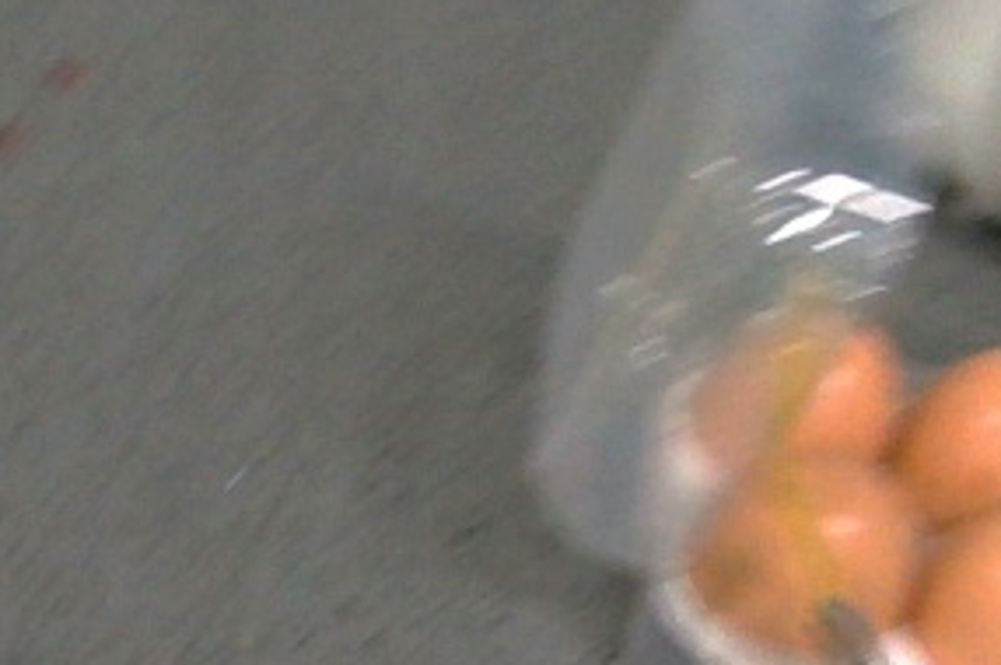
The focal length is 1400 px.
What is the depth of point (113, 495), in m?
0.31
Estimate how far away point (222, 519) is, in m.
0.31
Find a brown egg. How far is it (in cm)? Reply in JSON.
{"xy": [820, 526], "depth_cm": 25.6}
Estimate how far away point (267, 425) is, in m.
0.34
